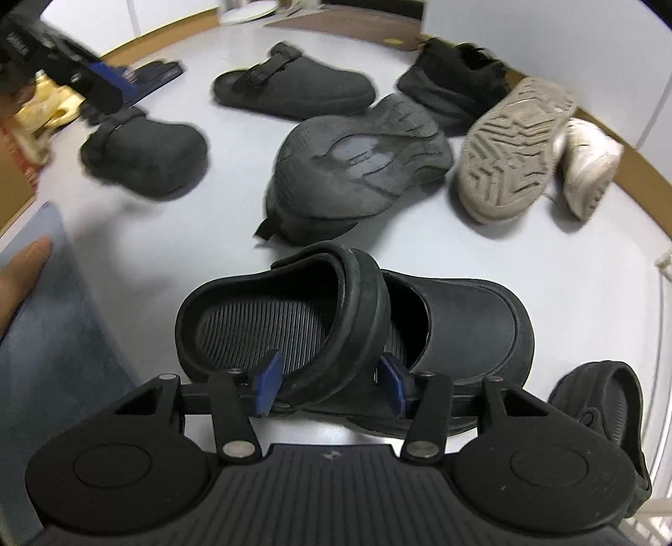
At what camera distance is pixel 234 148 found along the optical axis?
38.9cm

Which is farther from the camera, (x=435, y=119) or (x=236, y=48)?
(x=236, y=48)

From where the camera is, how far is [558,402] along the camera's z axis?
203 millimetres

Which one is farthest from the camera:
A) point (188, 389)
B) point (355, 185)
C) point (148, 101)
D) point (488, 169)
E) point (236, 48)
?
point (236, 48)

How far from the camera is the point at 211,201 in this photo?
337 mm

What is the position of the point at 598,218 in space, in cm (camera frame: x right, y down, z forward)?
(41.5, -10.6, 35.1)

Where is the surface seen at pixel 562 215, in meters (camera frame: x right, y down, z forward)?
(0.319, -0.098, 0.345)

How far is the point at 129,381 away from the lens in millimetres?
222

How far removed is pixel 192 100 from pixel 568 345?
0.709 metres

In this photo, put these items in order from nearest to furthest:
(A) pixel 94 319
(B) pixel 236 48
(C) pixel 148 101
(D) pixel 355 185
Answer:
(D) pixel 355 185
(A) pixel 94 319
(C) pixel 148 101
(B) pixel 236 48

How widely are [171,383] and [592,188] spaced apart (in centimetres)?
42.8

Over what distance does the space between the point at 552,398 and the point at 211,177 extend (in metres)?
0.454

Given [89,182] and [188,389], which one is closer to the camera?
[188,389]

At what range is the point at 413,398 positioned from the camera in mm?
86

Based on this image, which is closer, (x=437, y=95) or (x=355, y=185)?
(x=355, y=185)

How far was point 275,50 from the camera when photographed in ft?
1.210

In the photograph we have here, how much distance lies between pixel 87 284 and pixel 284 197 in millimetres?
264

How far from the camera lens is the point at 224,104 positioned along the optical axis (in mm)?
456

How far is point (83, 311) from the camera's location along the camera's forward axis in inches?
10.03

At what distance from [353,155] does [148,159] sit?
249mm

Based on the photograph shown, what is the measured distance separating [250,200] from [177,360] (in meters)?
0.191

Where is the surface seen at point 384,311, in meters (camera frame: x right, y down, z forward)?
(0.022, 0.012, 0.137)

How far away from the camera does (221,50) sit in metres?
0.664
